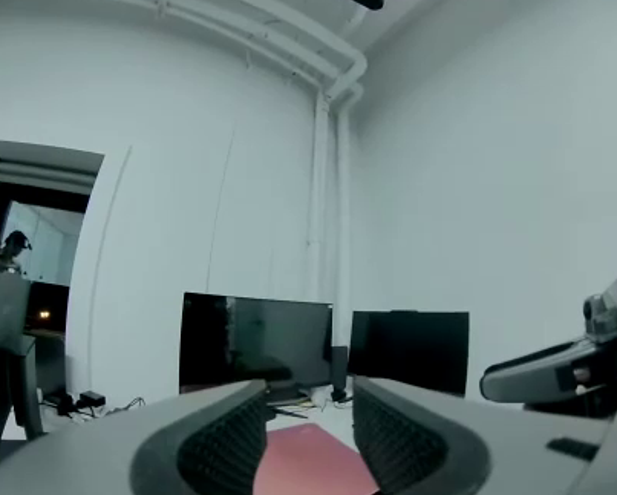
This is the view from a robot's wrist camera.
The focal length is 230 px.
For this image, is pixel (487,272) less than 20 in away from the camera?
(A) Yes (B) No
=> B
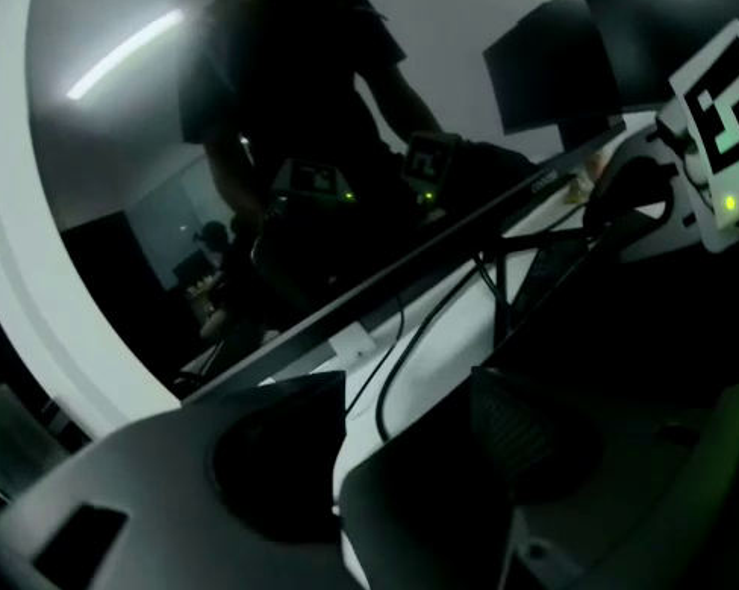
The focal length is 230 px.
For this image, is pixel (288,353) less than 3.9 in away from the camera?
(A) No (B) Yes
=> A
